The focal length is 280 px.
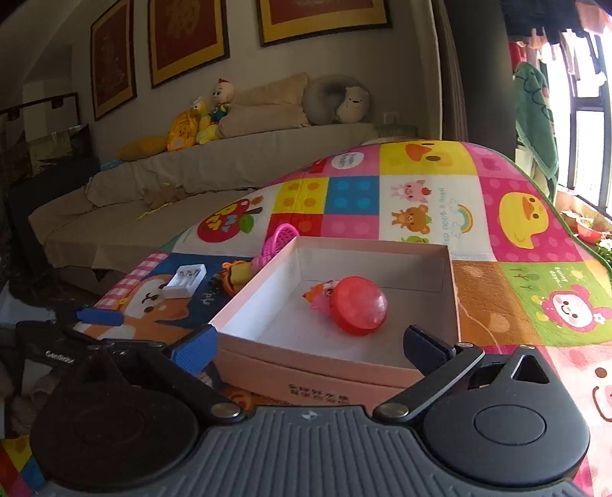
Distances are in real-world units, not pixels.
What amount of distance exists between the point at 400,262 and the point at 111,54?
8.996ft

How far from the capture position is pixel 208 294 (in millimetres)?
399

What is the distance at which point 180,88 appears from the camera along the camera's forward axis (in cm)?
149.4

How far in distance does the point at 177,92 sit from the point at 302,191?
1611mm

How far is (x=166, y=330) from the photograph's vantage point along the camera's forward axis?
32.9 cm

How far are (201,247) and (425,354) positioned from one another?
19.64 inches

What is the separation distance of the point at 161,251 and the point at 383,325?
18.57 inches

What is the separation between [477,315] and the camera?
289 millimetres

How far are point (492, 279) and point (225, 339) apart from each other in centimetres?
35.9

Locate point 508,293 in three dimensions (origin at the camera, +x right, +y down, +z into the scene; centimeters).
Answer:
(27.0, 4.8, 31.7)

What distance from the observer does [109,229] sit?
1.213 meters

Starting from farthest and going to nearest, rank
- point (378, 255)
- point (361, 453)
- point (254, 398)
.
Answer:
point (378, 255) → point (254, 398) → point (361, 453)

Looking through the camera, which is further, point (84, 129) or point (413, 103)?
point (84, 129)

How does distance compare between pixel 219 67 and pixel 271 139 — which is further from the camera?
pixel 219 67

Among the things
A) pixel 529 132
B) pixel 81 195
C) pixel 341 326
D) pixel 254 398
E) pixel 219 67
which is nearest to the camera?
pixel 254 398

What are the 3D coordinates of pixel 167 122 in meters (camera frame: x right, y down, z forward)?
(-0.976, -0.939, 1.631)

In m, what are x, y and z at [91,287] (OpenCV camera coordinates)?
(-1.284, 0.171, 1.326)

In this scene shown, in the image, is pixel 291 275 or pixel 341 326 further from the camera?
pixel 291 275

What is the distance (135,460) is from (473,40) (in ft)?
3.873

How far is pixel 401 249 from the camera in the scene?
13.05 inches

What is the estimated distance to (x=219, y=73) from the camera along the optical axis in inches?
54.36

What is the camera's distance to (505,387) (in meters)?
0.056

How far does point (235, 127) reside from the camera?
1.305 m
